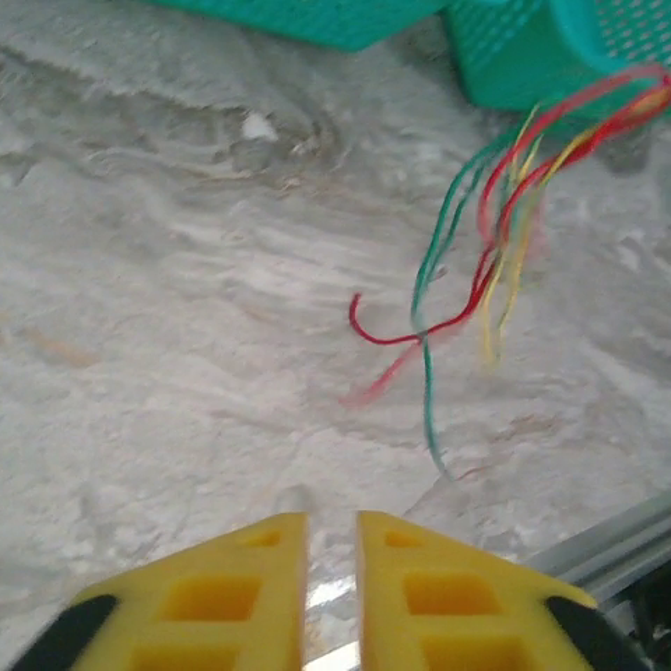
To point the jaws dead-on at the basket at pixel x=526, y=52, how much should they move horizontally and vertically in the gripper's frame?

5.0 inches right / 3.4 inches up.

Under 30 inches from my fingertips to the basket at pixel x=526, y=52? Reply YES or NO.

YES.

